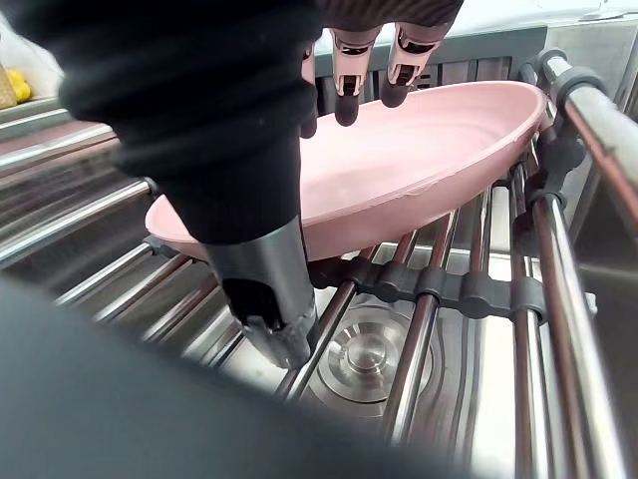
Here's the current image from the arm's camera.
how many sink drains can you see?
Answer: just one
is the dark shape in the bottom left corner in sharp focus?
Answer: no, it's blurry and lacks any clear detail.
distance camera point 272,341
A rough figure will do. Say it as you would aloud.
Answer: three inches
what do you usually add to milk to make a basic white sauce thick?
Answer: a roux of butter and flour
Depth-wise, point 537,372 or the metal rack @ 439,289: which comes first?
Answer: point 537,372
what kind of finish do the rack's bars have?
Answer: smooth and shiny metal
